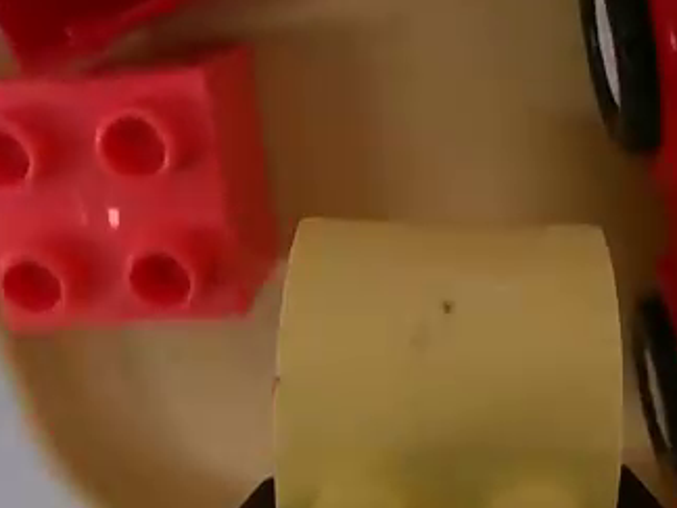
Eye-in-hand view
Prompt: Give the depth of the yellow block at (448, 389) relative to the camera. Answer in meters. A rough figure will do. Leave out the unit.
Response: 0.07

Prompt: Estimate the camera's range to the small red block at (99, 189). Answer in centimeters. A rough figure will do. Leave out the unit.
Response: 10

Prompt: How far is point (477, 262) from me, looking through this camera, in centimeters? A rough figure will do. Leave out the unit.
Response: 8

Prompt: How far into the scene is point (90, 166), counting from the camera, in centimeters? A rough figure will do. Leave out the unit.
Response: 10

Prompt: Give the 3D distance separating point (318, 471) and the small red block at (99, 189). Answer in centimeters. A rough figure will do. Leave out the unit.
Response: 5

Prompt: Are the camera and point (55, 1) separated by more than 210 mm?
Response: no

